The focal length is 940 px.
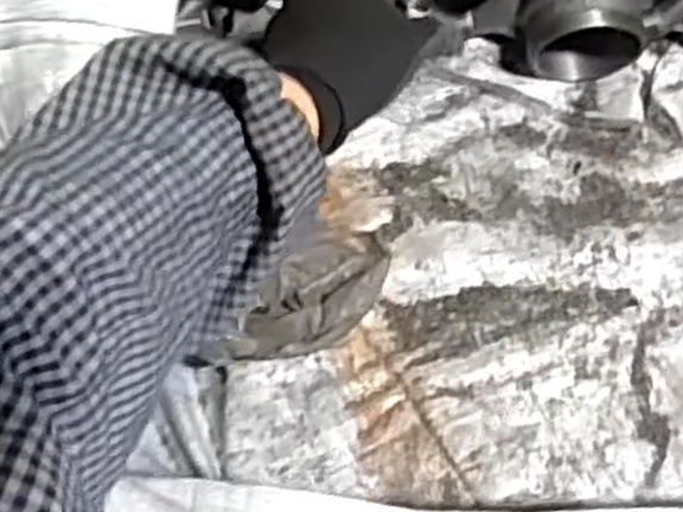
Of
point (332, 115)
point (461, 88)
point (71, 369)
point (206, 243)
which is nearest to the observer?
point (71, 369)

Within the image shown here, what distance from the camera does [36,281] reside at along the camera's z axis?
283mm

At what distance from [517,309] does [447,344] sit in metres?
0.05

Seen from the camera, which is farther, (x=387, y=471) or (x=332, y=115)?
(x=387, y=471)

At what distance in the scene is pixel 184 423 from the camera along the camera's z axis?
0.64m

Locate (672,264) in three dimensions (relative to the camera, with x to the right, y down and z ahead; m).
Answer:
(0.226, 0.006, 0.648)

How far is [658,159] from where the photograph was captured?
2.185ft

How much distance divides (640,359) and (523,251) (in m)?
0.10

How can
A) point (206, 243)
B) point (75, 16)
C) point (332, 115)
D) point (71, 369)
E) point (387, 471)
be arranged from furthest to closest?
point (387, 471)
point (75, 16)
point (332, 115)
point (206, 243)
point (71, 369)

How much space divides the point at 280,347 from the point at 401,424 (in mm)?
98

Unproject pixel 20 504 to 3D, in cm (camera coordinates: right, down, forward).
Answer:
(-7.6, 5.9, 22.4)

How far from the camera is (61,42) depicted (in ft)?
1.53

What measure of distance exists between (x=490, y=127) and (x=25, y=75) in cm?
33.8

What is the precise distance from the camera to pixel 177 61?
0.36m

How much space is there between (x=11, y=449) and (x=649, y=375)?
0.50m

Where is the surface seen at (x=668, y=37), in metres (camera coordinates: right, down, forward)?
(0.233, -0.156, 0.666)

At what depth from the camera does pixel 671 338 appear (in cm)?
64.0

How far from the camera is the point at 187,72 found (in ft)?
1.19

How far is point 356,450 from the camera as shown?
0.62 meters

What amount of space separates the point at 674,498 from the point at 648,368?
8.4 cm

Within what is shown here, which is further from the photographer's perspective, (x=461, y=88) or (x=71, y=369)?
(x=461, y=88)

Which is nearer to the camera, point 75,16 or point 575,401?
point 75,16

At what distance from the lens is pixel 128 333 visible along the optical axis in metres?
0.32
